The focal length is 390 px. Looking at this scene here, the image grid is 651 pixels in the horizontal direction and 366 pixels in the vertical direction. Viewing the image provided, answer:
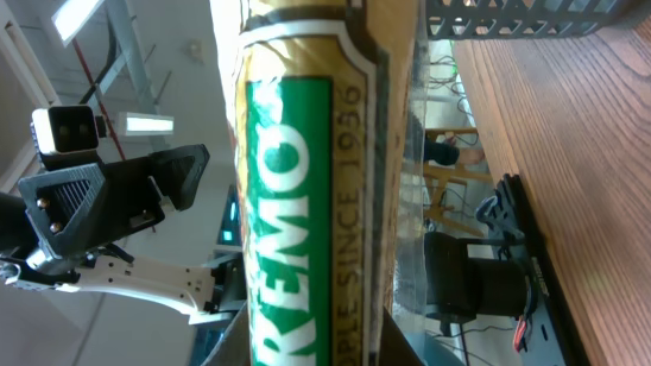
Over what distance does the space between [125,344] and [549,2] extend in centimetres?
472.3

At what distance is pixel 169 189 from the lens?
0.38 meters

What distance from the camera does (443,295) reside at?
0.39 metres

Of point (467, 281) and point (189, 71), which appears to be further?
point (189, 71)

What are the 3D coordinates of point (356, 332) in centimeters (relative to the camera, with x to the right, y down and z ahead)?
(0.5, 2.3, 6.1)

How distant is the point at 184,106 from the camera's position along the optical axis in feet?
14.49

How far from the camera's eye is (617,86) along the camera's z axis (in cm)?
37.0

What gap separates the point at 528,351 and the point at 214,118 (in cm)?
446.1

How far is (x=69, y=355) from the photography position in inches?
141.47

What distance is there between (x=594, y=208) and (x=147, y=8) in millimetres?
4578

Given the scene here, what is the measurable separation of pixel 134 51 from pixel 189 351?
3291 millimetres

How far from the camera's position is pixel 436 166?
2423 millimetres

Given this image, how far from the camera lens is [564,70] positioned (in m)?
0.45

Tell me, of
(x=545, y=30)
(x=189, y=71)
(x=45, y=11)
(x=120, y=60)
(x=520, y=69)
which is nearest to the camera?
(x=545, y=30)

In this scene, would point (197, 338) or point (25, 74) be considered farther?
point (197, 338)

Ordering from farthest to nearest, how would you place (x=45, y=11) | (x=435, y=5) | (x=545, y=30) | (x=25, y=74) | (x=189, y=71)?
1. (x=189, y=71)
2. (x=45, y=11)
3. (x=25, y=74)
4. (x=545, y=30)
5. (x=435, y=5)

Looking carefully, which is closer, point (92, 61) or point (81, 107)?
point (81, 107)

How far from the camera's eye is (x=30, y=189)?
0.894ft

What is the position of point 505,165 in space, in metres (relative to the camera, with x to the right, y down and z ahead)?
(0.260, -0.025, 0.565)

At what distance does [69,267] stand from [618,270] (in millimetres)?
523

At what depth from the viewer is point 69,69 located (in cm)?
323.5

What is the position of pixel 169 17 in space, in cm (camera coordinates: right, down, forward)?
(-167.3, -177.3, 400.6)

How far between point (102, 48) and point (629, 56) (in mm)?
4245
